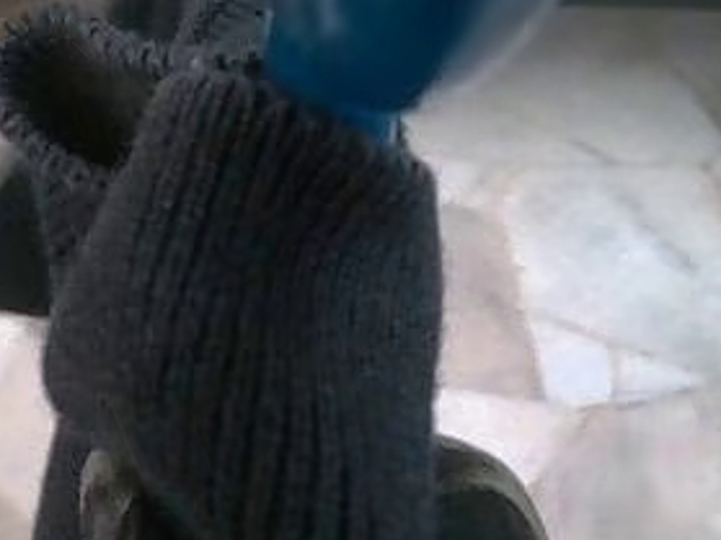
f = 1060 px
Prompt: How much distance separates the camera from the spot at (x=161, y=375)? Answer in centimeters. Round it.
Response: 6 centimeters.

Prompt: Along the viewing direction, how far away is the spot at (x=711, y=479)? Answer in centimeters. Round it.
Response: 101 centimeters.

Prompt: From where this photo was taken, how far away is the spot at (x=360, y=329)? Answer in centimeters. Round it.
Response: 6 centimeters.

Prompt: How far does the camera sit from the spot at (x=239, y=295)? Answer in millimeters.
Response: 61 millimeters.

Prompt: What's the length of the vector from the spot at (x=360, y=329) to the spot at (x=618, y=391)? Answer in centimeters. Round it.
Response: 104 centimeters.

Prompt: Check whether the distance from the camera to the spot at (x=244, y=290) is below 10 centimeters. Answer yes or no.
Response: Yes.

